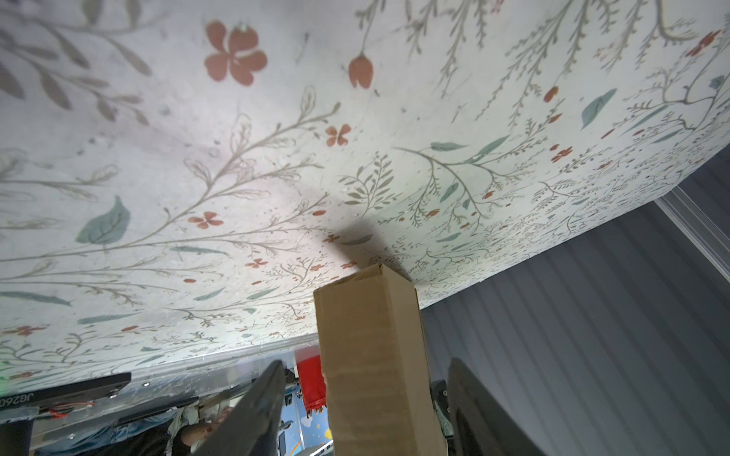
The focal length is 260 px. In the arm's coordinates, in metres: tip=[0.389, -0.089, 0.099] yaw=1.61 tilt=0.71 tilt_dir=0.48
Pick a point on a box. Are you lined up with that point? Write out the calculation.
Box: pixel (371, 346)
Spot straight below the gripper: (304, 187)
Gap right in the image ≈ 0.009 m
Gap up in the image ≈ -0.060 m
Image right, in the arm's axes = (cos(yaw), sin(yaw)) = (cos(1.61), sin(1.61)) = (-0.039, 0.999)
Image up, in the arm's axes = (-sin(yaw), cos(yaw)) = (-0.999, -0.039)
Move = gap right × image right + gap up × image up = 0.009 × (-0.039, 0.999) + (-0.060) × (-0.999, -0.039) = (0.060, 0.011) m
Target = tip + move = (0.389, -0.089) + (0.060, 0.011) = (0.449, -0.078) m
Length of the move = √(0.060² + 0.011²) = 0.061 m
Lined up (within 0.02 m)? 0.061 ≥ 0.02, so no
